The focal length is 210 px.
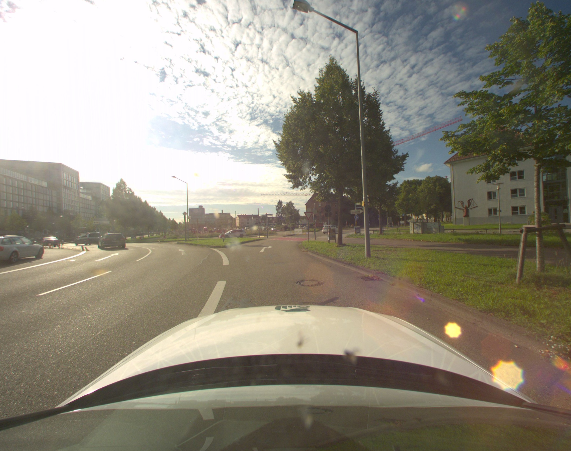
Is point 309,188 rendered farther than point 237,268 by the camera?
Yes

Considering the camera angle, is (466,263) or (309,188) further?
(309,188)

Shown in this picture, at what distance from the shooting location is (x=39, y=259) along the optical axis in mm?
12811

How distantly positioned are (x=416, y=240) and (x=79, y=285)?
18228 millimetres

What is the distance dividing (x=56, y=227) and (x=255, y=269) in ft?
316

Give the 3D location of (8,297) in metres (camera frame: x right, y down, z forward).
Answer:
(-6.80, 1.75, 5.17)

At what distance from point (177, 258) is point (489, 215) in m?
46.1

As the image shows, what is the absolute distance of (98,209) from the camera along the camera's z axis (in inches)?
2028

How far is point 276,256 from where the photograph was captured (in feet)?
37.4

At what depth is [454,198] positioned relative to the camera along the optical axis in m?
38.8

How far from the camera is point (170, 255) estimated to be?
507 inches

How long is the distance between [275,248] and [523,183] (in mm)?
41146

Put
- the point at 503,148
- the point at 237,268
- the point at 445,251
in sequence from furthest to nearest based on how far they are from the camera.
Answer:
1. the point at 445,251
2. the point at 237,268
3. the point at 503,148

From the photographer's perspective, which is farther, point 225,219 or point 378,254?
point 225,219

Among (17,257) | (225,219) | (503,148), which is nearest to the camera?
(503,148)

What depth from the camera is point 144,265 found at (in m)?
9.77

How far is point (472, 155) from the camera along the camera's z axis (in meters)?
4.81

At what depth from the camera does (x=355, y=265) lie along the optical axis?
760cm

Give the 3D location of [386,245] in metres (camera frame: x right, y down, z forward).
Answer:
(6.43, 1.38, 14.10)

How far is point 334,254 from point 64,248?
29875 millimetres

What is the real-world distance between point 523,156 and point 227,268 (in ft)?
28.5

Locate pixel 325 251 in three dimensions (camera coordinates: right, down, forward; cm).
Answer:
(195, 147, 1164)

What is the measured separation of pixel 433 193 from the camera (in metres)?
68.6
